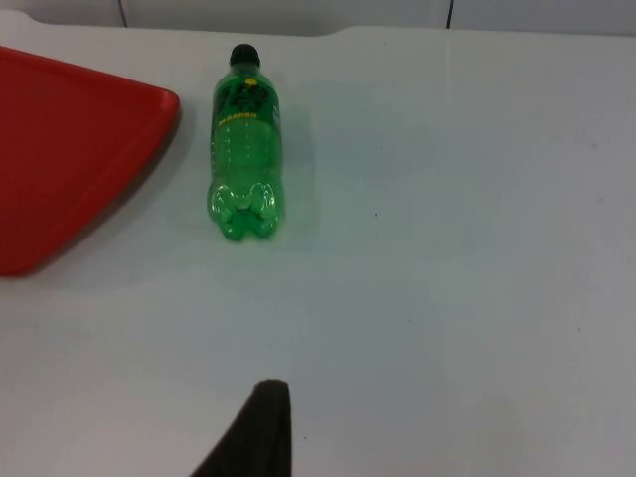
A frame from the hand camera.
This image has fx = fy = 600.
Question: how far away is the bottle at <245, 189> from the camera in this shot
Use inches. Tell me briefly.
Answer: From the lens, the bottle at <245, 189> is about 18.8 in away.

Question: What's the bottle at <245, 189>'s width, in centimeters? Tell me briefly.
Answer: Edge to edge, the bottle at <245, 189> spans 6.0 cm.

